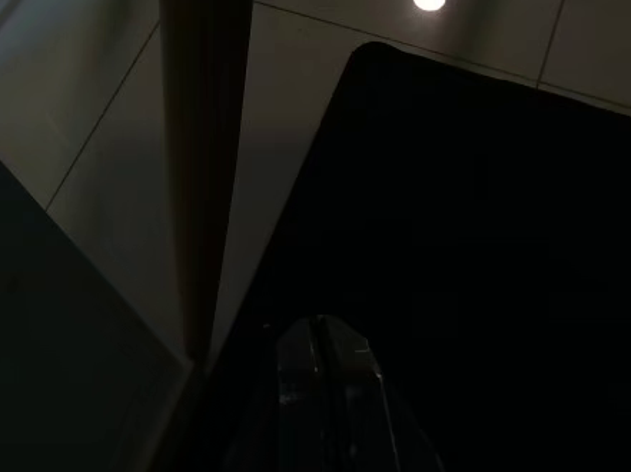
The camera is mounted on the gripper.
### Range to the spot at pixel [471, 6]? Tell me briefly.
I'd say 94.6 centimeters.

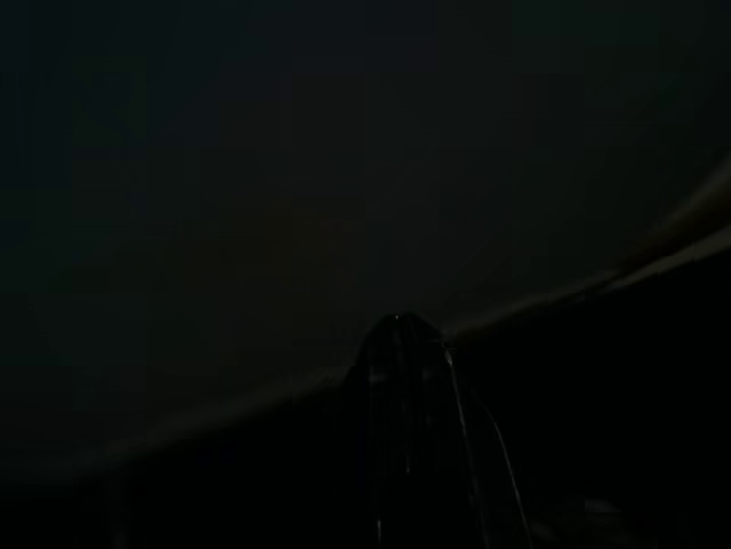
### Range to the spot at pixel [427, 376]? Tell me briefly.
I'd say 7.6 centimeters.

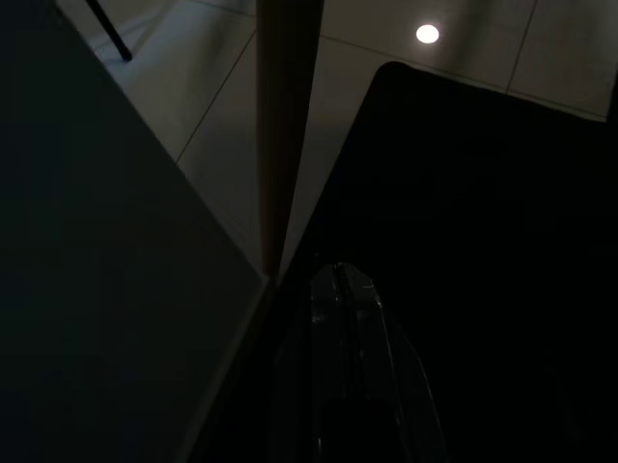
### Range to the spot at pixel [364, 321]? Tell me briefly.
I'd say 7.8 centimeters.

